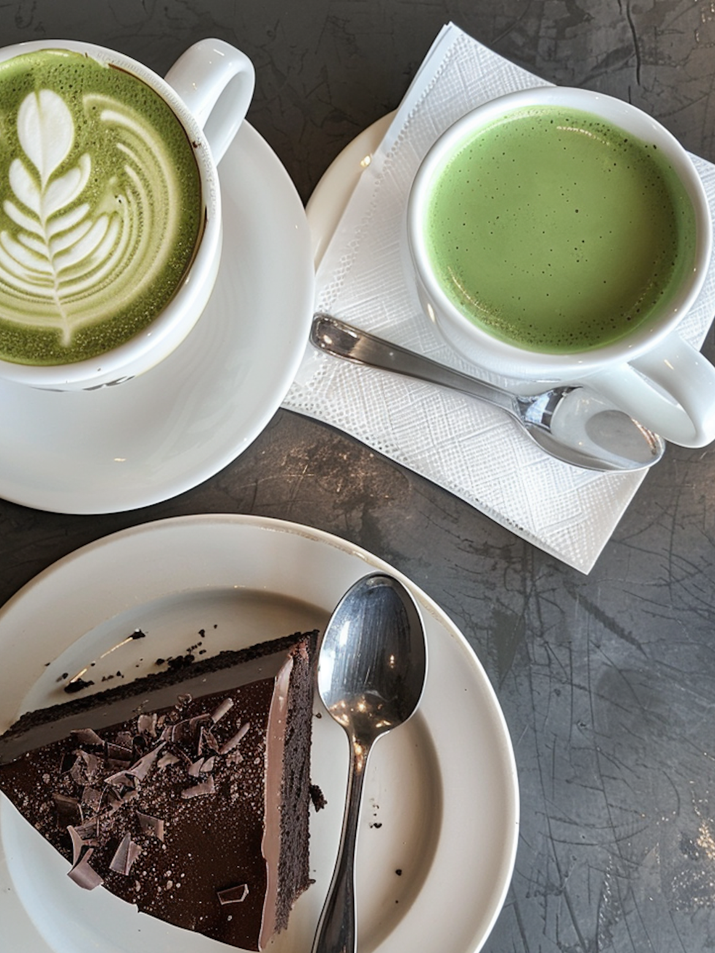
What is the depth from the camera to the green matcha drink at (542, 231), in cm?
33.7
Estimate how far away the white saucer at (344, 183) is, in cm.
37.3
